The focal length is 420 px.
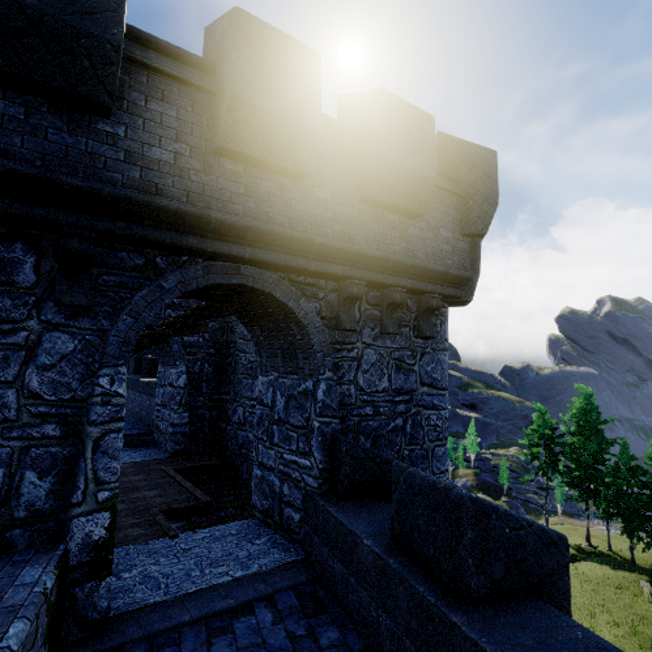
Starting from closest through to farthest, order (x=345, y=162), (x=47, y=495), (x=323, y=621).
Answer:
1. (x=47, y=495)
2. (x=323, y=621)
3. (x=345, y=162)

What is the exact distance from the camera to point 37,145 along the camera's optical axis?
444cm

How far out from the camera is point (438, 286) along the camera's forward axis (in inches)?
320

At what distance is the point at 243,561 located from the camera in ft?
21.1

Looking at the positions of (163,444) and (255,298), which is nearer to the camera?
(255,298)

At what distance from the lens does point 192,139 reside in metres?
5.39

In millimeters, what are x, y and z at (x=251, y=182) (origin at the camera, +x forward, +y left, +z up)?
(5834, 1028, 2015)

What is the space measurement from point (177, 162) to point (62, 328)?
2.40 metres

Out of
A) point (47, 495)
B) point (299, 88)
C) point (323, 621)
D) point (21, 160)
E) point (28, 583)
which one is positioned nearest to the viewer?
point (28, 583)

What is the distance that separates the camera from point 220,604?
533cm

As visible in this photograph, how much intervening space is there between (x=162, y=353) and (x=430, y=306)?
9937 millimetres

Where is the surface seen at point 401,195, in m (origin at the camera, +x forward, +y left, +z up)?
(7.07, -1.31, 2.25)

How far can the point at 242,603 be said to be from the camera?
17.7ft

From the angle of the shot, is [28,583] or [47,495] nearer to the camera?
[28,583]

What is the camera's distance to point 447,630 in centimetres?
342

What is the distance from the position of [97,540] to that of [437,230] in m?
7.16

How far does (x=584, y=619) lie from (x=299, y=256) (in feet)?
87.6

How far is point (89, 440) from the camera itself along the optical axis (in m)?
4.84

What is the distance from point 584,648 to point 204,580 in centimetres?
466

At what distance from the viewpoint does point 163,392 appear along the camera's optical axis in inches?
555

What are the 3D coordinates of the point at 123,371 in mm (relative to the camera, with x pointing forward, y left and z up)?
(5158, 2439, -543)

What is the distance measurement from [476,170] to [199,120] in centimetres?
573

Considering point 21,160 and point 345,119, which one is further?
point 345,119
